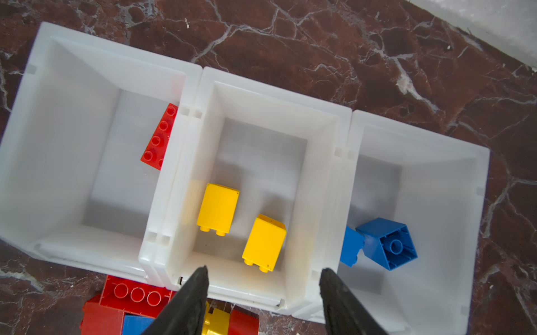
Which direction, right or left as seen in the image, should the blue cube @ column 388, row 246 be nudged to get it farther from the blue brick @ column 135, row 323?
right
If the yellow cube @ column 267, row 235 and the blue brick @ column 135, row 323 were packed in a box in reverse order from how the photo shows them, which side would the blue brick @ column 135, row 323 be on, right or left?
right
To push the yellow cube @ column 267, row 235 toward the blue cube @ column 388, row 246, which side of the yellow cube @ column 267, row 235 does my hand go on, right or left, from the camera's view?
left
